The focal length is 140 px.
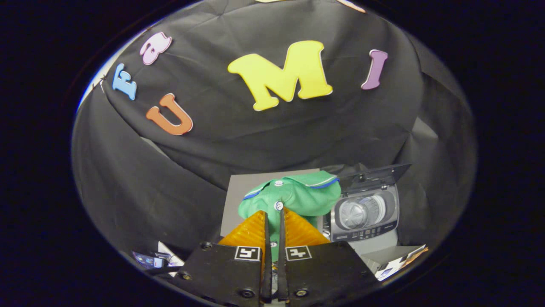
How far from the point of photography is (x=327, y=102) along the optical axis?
23.04 inches

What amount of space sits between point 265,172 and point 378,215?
3.602ft

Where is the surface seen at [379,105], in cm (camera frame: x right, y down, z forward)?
(62.9, -34.4, 60.1)

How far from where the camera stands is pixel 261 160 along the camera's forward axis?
111.6 centimetres

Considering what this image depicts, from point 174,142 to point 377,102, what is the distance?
4.298 ft

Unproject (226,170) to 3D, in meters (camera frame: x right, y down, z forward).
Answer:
(-0.442, 0.157, 1.149)

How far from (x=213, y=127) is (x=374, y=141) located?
114.2cm

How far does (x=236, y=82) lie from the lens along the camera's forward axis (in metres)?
0.449

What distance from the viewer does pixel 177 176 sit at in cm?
89.8

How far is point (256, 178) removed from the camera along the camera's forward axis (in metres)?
0.528

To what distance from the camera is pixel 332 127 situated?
789mm

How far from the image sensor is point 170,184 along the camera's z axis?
2.692 feet

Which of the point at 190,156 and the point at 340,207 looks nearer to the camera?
the point at 340,207

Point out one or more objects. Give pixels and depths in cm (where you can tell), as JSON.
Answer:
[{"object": "green shirt", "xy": [294, 198]}, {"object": "washing machine", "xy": [364, 215], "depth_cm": 54.0}]

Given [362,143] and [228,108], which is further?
[362,143]

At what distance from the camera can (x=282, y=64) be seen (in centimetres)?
38.4

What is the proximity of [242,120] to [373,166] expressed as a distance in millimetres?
1238

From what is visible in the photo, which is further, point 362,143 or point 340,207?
point 362,143
